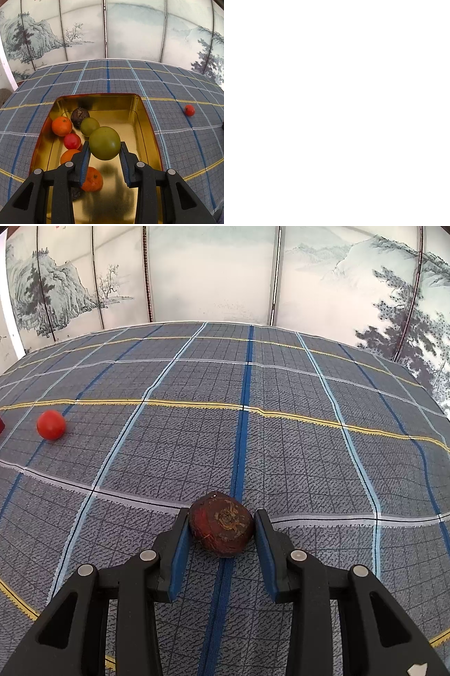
**If you measured straight from the gold tin at (148, 124) to the painted folding screen at (103, 29) with a ruler, what would you get? Round it. Spell it out.**
Eighty-five centimetres

**How far away from the viewer does the green round fruit at (104, 142) sit? Round it. Spell it out.**
Ten centimetres

**From the camera's point of view, is the dark wrinkled fruit at (79, 116) more than 14 centimetres away? Answer yes or no.**
Yes

**In three-dimensional space, how far apart are the dark wrinkled fruit at (79, 116) and the spot at pixel (75, 92)? Round it. Spell it out.**
Thirteen centimetres

**Is the spot at pixel (99, 51) or is the gold tin at (148, 124) the farther one from the camera?**
The spot at pixel (99, 51)

